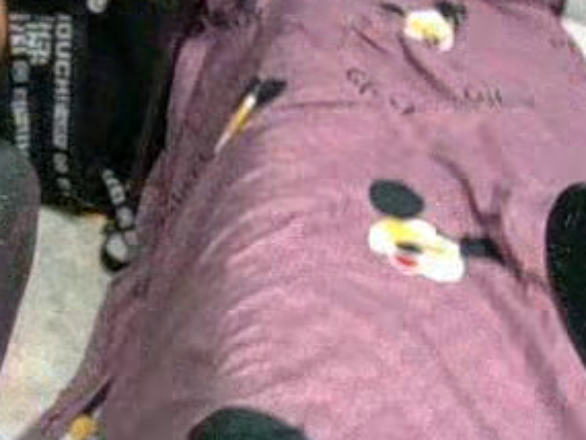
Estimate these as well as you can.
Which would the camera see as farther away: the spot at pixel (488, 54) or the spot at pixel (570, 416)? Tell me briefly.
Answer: My answer is the spot at pixel (488, 54).
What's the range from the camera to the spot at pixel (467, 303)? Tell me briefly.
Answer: Maybe 0.712m.
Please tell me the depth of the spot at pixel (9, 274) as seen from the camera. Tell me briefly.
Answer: About 0.092m from the camera.
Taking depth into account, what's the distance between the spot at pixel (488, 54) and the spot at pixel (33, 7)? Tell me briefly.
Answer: It's about 0.608m.
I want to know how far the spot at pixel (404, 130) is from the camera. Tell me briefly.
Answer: It's 0.908m away.
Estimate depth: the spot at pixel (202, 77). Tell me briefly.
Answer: The camera is 1.189m from the spot at pixel (202, 77).
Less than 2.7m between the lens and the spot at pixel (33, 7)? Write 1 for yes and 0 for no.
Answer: 1
